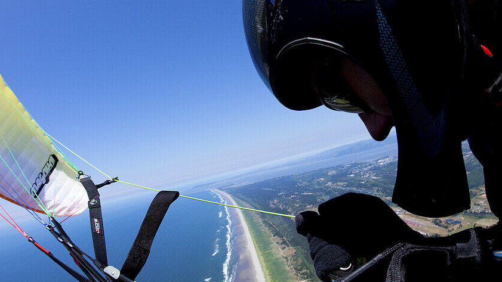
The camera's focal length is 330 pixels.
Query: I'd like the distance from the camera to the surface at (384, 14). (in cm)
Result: The surface at (384, 14) has a depth from the camera of 36.6 cm.
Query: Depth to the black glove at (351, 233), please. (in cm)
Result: Seen from the camera, the black glove at (351, 233) lies at a depth of 41.5 cm.
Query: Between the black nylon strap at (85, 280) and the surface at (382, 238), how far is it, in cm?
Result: The distance from the surface at (382, 238) to the black nylon strap at (85, 280) is 77.8 cm.
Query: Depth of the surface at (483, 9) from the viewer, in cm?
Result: The surface at (483, 9) is at a depth of 35.5 cm.
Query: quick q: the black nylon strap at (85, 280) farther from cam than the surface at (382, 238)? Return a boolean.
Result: True
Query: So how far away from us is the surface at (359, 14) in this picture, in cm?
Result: From the viewpoint of this photo, the surface at (359, 14) is 37.3 cm away.
